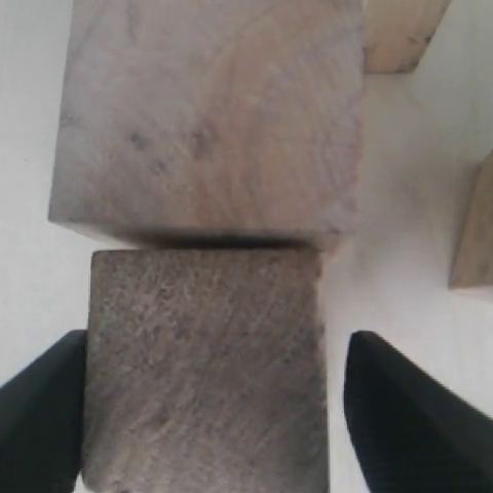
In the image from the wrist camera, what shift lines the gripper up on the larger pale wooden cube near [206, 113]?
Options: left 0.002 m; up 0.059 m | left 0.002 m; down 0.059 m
left 0.002 m; up 0.059 m
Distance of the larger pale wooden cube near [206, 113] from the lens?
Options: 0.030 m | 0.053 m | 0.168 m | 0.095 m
0.095 m
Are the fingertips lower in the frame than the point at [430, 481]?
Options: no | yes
no
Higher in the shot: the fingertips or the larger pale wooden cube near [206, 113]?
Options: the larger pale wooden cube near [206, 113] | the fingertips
the larger pale wooden cube near [206, 113]
